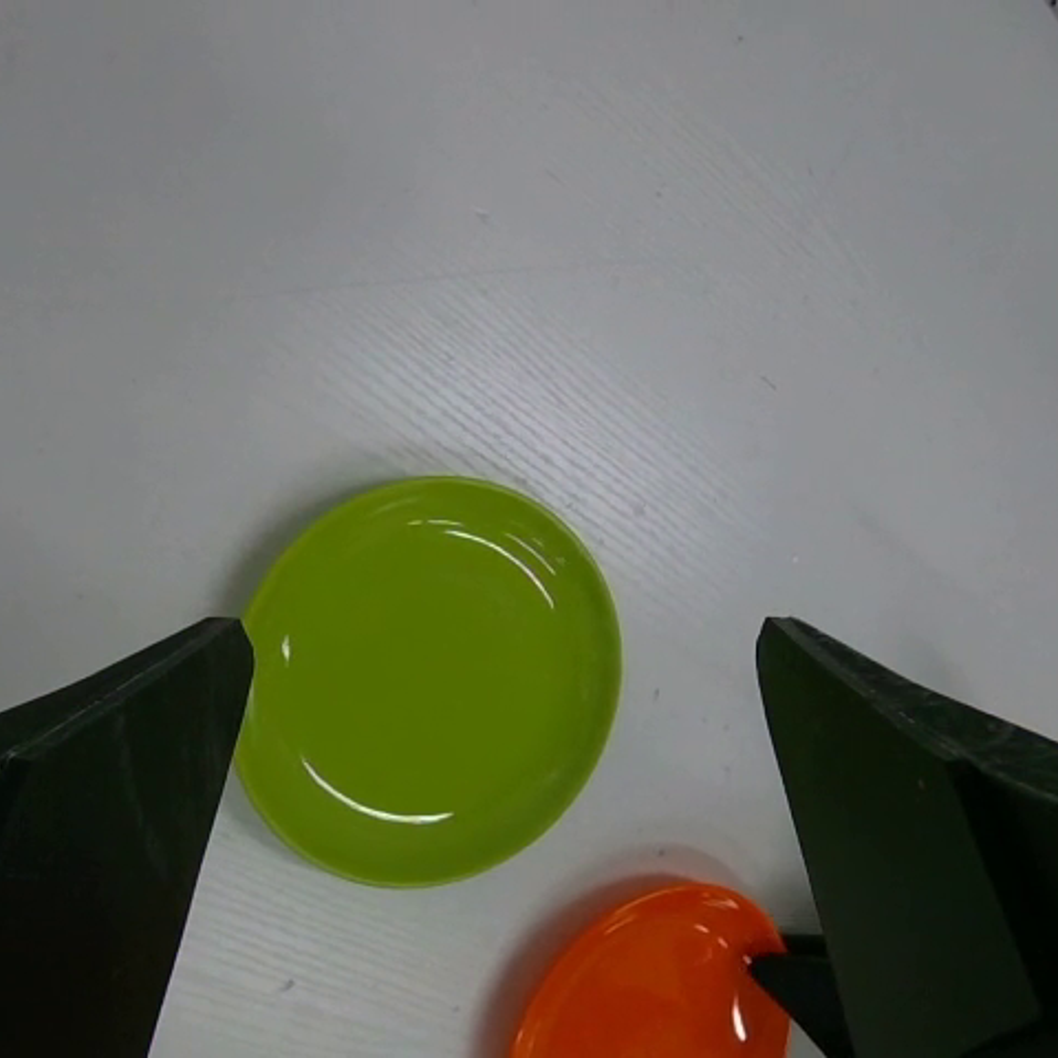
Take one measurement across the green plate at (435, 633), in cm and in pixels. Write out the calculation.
Actual span ≈ 15.0 cm
Edge pixels: (417, 884), (443, 480)
Span in pixels = √((443 - 417)² + (884 - 480)²) = 405 px
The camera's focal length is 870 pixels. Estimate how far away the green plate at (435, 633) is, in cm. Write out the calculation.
Depth = focal length · actual span / span in pixels = 870 · 15.0 / 405 = 32.2 cm
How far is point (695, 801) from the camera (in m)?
0.387
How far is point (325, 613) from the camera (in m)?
0.299
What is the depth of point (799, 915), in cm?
42.0
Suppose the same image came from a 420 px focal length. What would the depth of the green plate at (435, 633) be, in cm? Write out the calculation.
Depth = focal length · actual span / span in pixels = 420 · 15.0 / 405 = 15.6 cm
